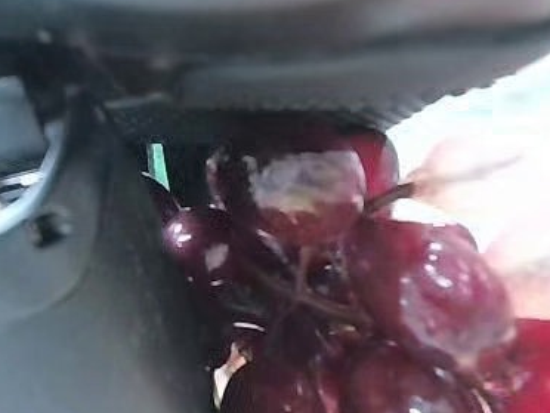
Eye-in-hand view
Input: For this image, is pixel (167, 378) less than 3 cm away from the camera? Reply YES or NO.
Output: NO.
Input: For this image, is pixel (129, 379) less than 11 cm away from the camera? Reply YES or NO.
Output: YES.
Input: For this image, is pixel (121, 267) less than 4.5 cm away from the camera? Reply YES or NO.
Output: NO.
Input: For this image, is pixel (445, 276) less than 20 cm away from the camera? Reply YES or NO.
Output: YES.
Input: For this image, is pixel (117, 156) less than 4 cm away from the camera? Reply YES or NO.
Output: NO.
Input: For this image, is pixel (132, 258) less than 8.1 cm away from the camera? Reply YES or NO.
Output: YES.
